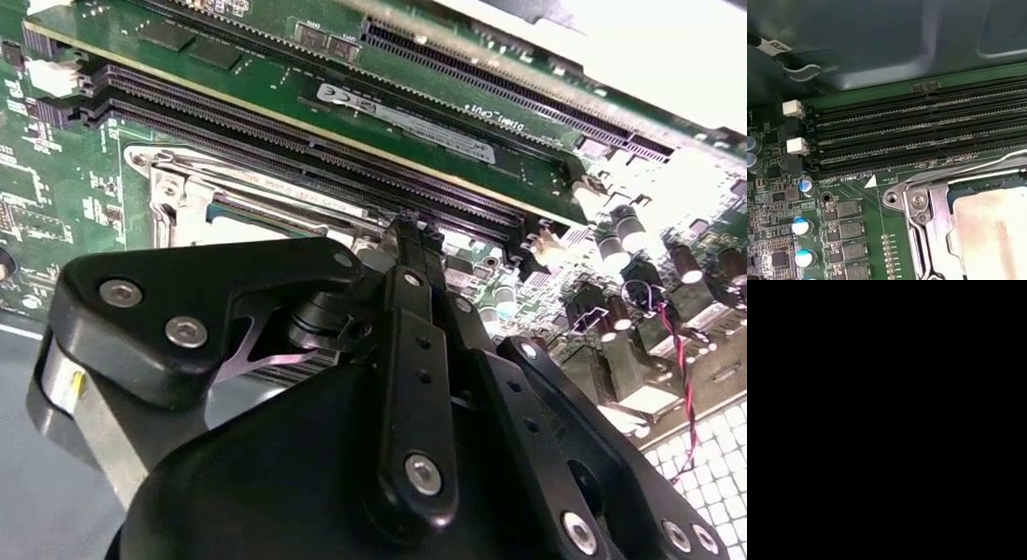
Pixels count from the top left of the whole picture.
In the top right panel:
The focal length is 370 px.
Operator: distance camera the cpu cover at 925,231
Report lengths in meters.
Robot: About 0.171 m from the camera.
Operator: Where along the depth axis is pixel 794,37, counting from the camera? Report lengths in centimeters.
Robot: I'd estimate 16.6 cm.
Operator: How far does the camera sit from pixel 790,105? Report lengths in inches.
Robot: It's about 7.2 in away.
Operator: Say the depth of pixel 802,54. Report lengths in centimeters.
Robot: I'd estimate 17.8 cm.
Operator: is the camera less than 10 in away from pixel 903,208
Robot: yep
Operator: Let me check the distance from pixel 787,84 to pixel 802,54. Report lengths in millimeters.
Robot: Straight line: 22 mm.
